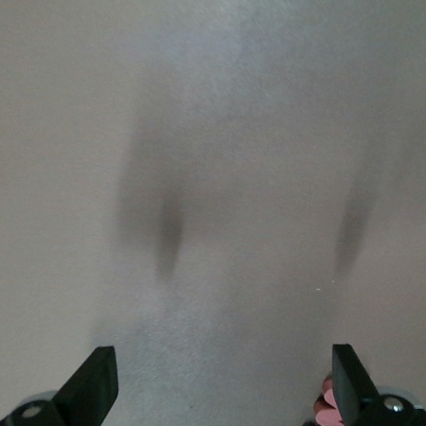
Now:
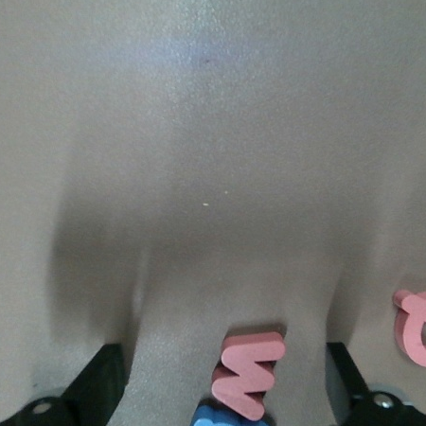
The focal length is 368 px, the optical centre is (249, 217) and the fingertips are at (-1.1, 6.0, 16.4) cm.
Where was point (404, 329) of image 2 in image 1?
out of view
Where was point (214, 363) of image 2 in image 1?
[315, 398]
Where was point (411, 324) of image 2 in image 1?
out of view
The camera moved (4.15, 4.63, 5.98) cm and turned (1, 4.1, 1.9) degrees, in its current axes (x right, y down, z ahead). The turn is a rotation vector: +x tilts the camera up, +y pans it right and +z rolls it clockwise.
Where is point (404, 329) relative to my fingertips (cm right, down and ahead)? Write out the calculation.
In image 1: out of view, so can't triangulate
Depth ≈ 14.8 cm
Right of the camera = (x - centre x) * depth / focal length = (404 - 249) * 14.8 / 368 = 6.2 cm
Down from the camera = (y - centre y) * depth / focal length = (329 - 217) * 14.8 / 368 = 4.5 cm
Offset = (right, down, depth) - fingertips = (6.2, 4.5, 14.8) - (-1.1, 6.0, 16.4) = (7.3, -1.5, -1.6) cm
Would the fingertips close on that exact spot? no
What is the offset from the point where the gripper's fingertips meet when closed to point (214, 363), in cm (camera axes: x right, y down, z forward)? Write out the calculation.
In image 1: (315, 398)
Lens distortion: small
With the camera's turn undone = (315, 398) rotated by (-1, -4.1, -1.9) degrees = (295, 402)
Parallax in x = 295 - 214 = 81 px
Pixels from centre = 295 - 249 = 46 px
Depth = (focal length * move right - pixels from centre * move ahead) / parallax = (368 * 4.15 - 46 * 5.98) / 81 = (1527.2 - 275.08) / 81 = 1252.12 / 81 = 15.5 cm
Right of the camera = (x - centre x) * depth / focal length = (214 - 249) * 15.5 / 368 = -1.5 cm
Down from the camera = (y - centre y) * depth / focal length = (363 - 217) * 15.5 / 368 = 6.1 cm
Offset = (right, down, depth) - fingertips = (-1.5, 6.1, 15.5) - (-1.1, 6.0, 16.4) = (-0.4, 0.1, -0.9) cm
Would the fingertips close on that exact spot? yes
